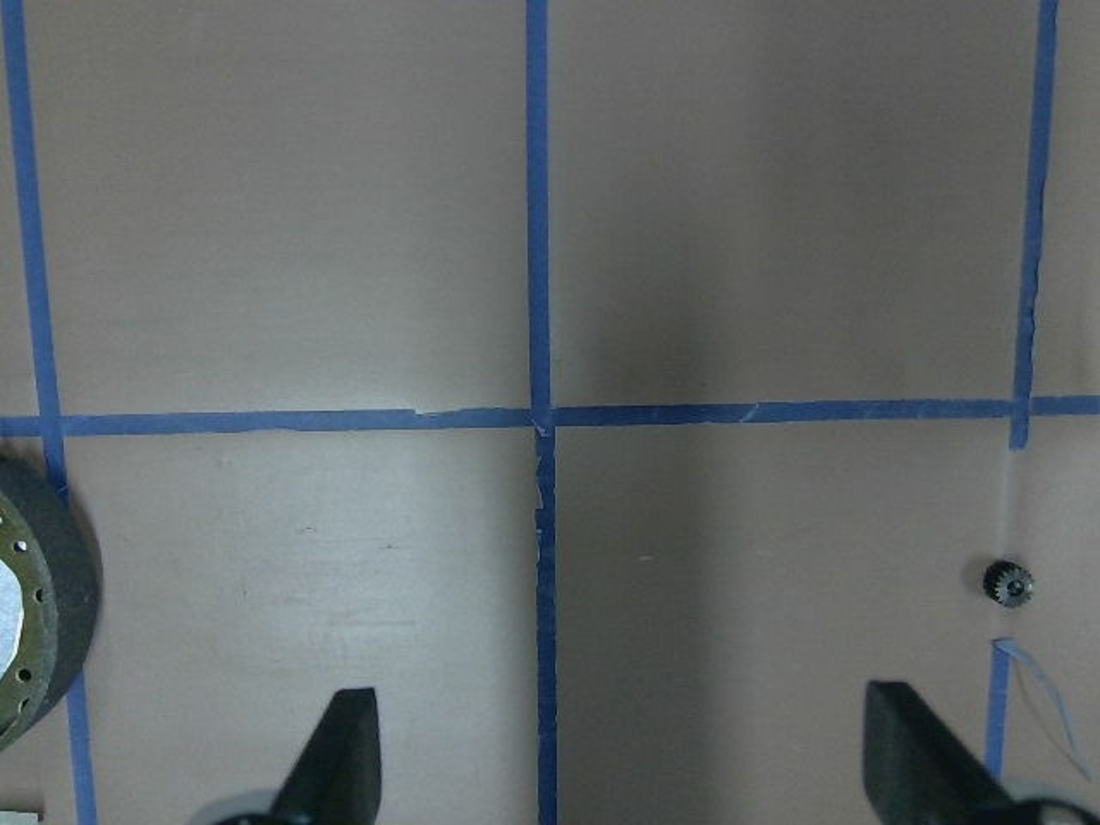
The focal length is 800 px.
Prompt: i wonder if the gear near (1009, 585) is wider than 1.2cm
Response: yes

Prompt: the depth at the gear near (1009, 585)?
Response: 41.2cm, roughly.

